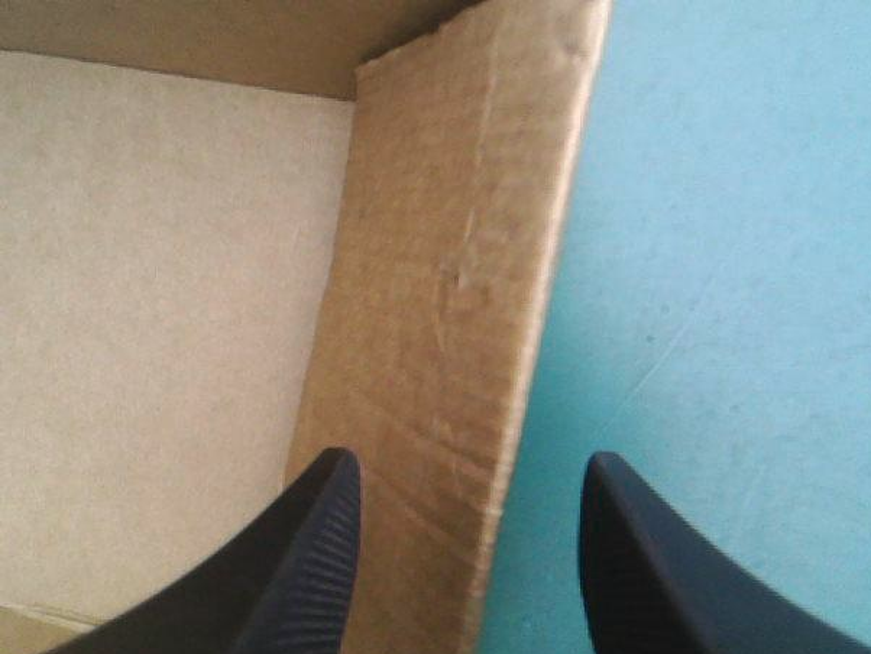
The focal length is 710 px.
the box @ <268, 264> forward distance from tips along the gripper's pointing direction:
11 cm.
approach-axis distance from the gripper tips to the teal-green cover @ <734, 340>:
9 cm.
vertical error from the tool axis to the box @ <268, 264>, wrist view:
Up 1 cm.
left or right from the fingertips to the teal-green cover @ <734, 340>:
Right.
